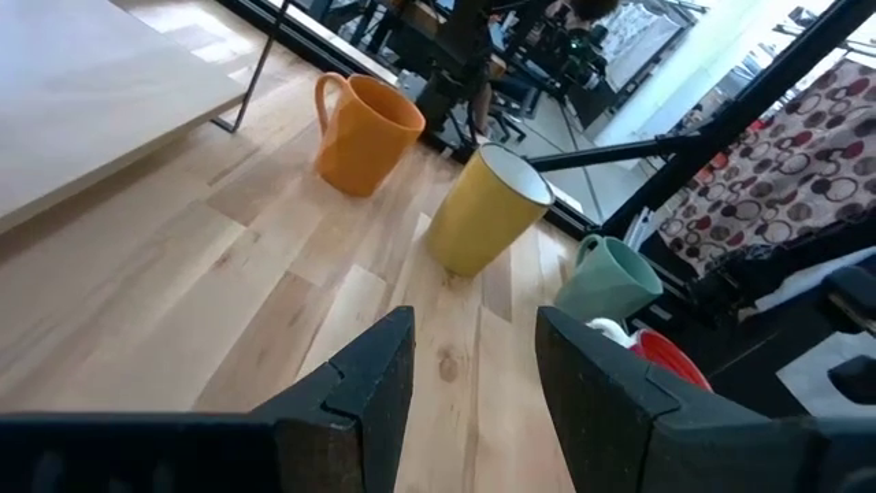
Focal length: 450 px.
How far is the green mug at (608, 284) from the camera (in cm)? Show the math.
True span ≈ 8.7 cm
Edge pixels: (575, 269), (647, 302)
Span in the image = √((647 − 575)² + (302 − 269)²) = 79 px
Depth = focal length × true span / span in the image = 450 × 8.7 / 79 = 49.6 cm
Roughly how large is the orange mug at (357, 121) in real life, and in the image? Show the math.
True span ≈ 11.7 cm
Edge pixels: (318, 170), (387, 85)
Span in the image = √((387 − 318)² + (170 − 85)²) = 109 px
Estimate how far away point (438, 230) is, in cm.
47.3
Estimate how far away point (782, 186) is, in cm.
243.4
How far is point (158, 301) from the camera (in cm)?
27.0
